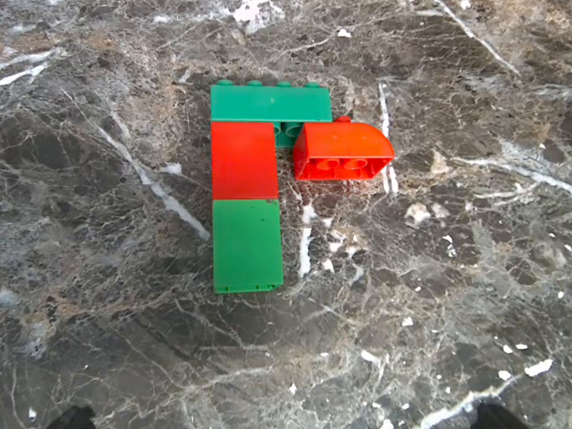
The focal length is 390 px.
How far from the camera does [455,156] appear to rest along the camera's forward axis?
249 millimetres

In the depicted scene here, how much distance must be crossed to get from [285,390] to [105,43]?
0.21 meters

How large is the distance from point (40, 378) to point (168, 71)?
0.540ft

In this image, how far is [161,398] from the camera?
0.19m

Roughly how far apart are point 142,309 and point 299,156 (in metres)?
0.11

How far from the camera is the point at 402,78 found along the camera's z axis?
258 millimetres

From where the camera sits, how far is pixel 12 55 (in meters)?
0.21

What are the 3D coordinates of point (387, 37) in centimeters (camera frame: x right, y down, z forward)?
(6.9, -11.4, 26.4)

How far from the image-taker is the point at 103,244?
0.20 m

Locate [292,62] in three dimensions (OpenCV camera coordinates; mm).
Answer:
(4, -91, 246)

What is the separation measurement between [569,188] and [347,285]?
166mm

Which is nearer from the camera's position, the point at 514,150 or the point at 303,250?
the point at 303,250

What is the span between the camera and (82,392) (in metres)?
0.18

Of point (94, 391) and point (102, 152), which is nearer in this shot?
point (94, 391)

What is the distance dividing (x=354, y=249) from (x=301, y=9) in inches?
6.06

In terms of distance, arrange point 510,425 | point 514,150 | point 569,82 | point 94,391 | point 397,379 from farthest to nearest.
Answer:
point 569,82 > point 514,150 > point 397,379 > point 94,391 > point 510,425

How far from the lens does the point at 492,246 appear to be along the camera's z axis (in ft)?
0.78

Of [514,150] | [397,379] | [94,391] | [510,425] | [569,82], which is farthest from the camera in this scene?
[569,82]

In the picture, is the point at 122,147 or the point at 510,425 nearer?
the point at 510,425

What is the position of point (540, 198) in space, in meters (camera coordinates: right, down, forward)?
(0.163, -0.010, 0.253)

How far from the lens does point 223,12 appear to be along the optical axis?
9.69 inches

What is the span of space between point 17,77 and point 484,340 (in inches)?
11.63

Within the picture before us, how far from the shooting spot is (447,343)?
0.713 feet
